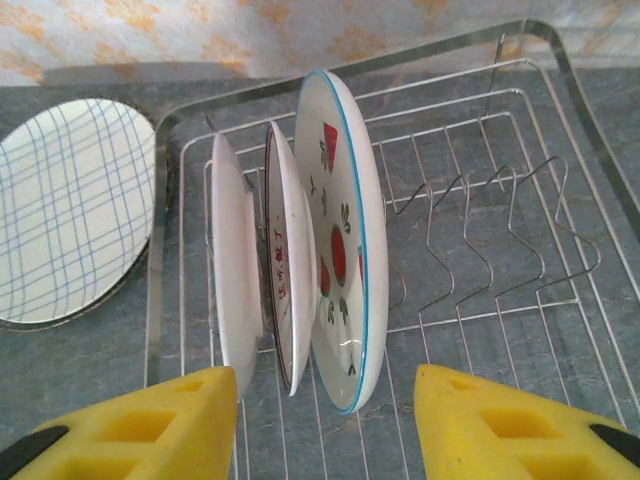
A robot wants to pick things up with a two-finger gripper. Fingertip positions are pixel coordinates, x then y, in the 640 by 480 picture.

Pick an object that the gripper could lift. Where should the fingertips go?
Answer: [[211, 247], [272, 234]]

